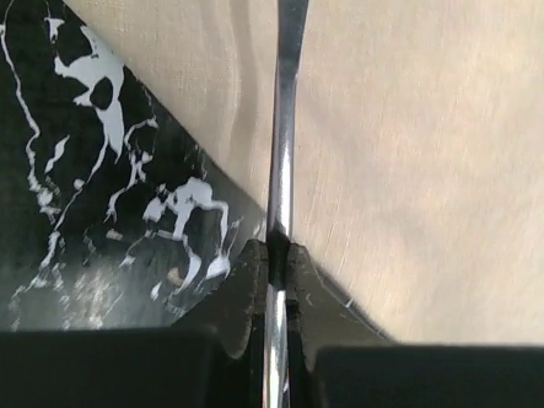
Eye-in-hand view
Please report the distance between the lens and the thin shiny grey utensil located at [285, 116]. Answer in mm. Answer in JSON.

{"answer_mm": 149}

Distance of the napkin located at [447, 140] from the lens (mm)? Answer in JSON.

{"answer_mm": 211}

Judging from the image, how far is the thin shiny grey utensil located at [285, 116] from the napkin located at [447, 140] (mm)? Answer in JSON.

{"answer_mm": 97}

